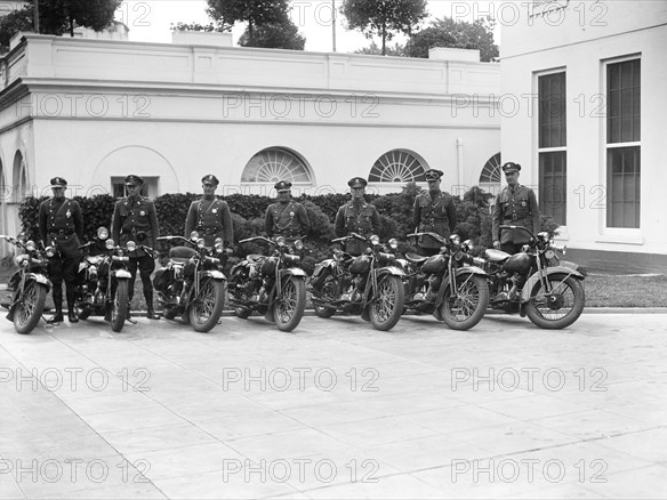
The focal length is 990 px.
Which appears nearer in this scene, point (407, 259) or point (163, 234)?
point (407, 259)

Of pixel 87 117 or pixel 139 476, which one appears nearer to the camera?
pixel 139 476

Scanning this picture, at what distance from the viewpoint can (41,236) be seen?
502 inches

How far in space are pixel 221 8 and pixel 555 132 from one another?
11.7 m

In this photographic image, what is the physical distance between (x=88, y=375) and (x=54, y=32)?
17.1 metres

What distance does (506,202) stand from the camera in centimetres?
1304

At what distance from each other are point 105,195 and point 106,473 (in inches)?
616

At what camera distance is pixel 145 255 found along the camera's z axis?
13.1m

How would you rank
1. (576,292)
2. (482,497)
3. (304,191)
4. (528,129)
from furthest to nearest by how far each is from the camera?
(304,191) > (528,129) > (576,292) > (482,497)

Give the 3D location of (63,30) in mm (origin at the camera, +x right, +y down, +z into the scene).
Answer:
(-6504, -5294, 23945)

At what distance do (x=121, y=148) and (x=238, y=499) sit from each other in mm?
20215

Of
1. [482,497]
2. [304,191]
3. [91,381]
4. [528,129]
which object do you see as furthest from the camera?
[304,191]

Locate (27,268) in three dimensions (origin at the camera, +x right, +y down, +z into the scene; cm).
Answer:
(-372, 23, 1210)

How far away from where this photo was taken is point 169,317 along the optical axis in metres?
12.8

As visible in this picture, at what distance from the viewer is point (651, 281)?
1656 cm

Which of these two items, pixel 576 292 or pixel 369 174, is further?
pixel 369 174

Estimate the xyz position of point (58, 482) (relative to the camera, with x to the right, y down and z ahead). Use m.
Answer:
(-1.66, 1.41, 6.01)

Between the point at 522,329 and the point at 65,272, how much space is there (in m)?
5.75

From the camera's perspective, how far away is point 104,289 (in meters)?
12.4

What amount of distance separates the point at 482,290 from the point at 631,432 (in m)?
4.82

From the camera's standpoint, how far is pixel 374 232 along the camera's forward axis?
1409cm

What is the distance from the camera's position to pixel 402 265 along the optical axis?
12.6 meters

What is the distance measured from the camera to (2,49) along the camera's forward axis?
2798 cm
